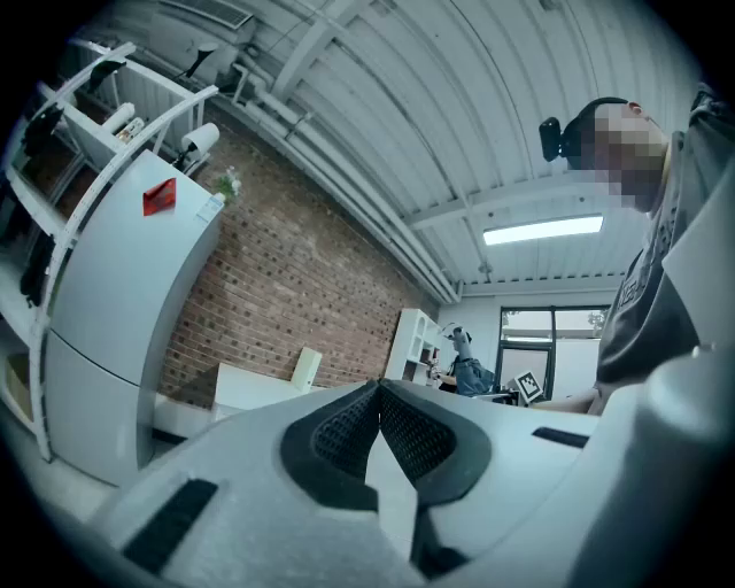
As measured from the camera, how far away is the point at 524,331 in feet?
7.775

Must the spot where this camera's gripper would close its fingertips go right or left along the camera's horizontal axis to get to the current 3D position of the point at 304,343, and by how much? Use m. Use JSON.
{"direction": "left", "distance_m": 0.590}

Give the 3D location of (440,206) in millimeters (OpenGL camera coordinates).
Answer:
(790, 1018, -1788)

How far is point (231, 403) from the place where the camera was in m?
0.590

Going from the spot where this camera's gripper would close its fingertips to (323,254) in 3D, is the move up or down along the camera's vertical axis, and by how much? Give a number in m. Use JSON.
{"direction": "up", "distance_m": 0.441}

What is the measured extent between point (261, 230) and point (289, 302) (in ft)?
2.084

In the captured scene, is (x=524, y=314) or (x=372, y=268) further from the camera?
(x=524, y=314)

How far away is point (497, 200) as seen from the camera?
4.283 feet

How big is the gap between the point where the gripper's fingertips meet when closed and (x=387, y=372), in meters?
2.137

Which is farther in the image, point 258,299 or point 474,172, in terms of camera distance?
point 474,172

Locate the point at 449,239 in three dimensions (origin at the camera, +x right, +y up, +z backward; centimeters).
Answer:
(109.9, 78.0, -226.2)

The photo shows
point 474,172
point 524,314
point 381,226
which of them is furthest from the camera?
point 524,314

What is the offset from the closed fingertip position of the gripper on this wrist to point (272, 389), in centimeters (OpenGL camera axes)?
(-66.7, -58.4, -87.6)

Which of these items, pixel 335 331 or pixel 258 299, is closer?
pixel 258 299

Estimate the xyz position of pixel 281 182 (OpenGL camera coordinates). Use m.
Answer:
(-0.805, 1.018, -1.303)

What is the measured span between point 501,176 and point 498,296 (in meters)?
2.155

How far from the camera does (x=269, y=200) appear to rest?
123.6cm

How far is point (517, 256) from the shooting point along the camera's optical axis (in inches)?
81.06

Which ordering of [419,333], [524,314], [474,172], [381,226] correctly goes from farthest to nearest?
1. [524,314]
2. [419,333]
3. [381,226]
4. [474,172]

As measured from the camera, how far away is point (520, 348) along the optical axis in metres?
2.310

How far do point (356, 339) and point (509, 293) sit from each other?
2.672 metres

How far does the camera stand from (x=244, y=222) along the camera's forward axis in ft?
3.622

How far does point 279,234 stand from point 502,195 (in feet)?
6.723

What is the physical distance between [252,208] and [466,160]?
1.915 meters

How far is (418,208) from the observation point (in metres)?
1.978

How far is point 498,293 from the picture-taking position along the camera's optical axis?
104.30 inches

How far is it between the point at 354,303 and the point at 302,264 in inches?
26.81
